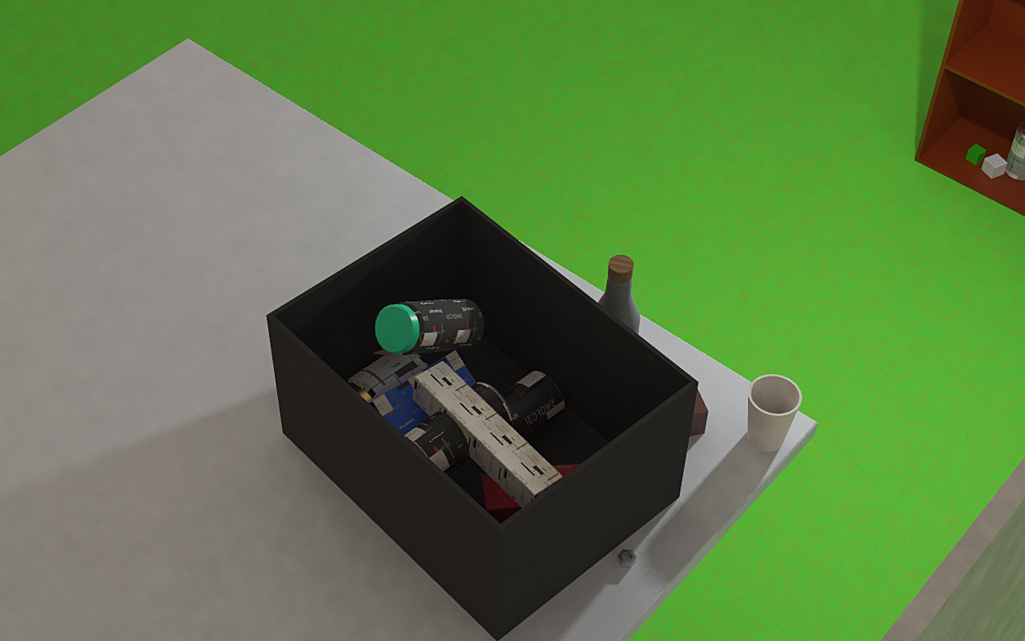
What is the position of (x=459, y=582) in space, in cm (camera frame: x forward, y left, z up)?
(181.2, 6.0, -29.7)

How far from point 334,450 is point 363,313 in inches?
7.04

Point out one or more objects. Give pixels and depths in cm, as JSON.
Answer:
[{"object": "jar", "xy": [429, 326], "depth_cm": 181.0}, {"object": "cup", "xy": [771, 410], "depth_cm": 201.3}]

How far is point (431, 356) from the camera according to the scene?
2092 millimetres

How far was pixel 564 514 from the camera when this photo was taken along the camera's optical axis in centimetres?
174.0

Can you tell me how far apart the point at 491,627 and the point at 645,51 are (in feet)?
7.414

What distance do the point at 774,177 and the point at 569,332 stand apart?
1.701 meters

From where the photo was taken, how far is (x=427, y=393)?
5.962 ft

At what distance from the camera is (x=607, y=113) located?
3.661 m

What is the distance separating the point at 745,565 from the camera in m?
2.852

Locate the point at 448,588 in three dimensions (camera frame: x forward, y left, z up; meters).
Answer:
(1.845, 0.073, -0.308)

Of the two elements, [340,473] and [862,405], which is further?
[862,405]

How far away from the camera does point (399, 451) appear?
174.7 cm

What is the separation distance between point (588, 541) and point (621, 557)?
6.8 centimetres

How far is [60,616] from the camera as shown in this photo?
1825mm

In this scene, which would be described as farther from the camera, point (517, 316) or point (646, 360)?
point (517, 316)

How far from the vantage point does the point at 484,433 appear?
1.779 m

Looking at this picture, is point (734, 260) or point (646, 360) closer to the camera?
point (646, 360)
